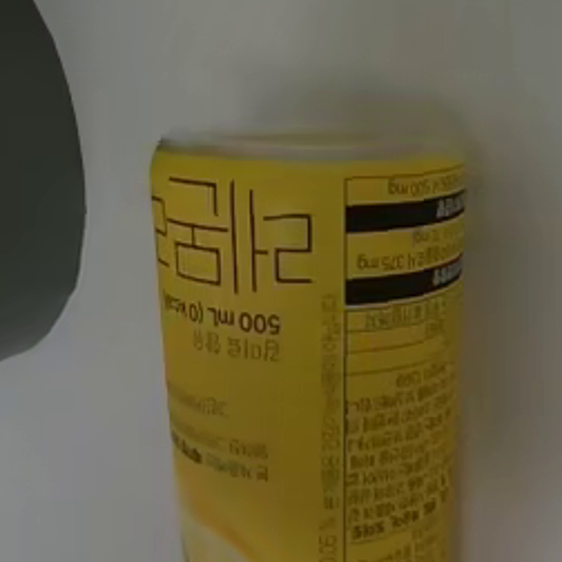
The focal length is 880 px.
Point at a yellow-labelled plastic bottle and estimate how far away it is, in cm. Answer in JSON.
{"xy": [311, 335], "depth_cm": 15.8}
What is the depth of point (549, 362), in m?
0.196
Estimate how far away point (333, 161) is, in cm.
15.0
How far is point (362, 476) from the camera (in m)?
0.170
